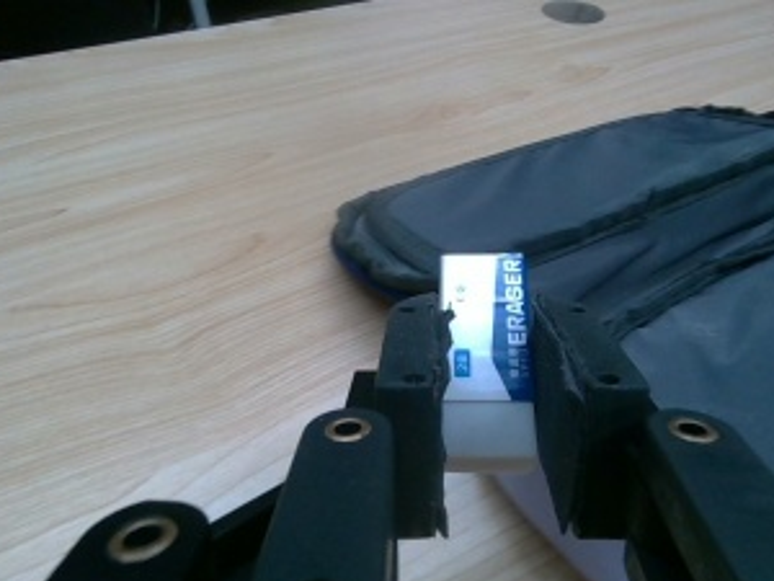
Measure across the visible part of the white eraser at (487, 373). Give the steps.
Actual size ≈ 3.7 cm
Endpoints: (485, 253), (489, 470)
Apparent size = √((489 − 485)² + (470 − 253)²) = 217 px
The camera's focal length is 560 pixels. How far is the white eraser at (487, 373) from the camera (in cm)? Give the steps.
Distance from the camera = focal length × actual size / apparent size = 560 × 3.7 / 217 = 9.5 cm
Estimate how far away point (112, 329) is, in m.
0.21
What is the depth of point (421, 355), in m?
0.08
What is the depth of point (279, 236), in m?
0.25
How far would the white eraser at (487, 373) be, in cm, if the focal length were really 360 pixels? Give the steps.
Distance from the camera = focal length × actual size / apparent size = 360 × 3.7 / 217 = 6.1 cm
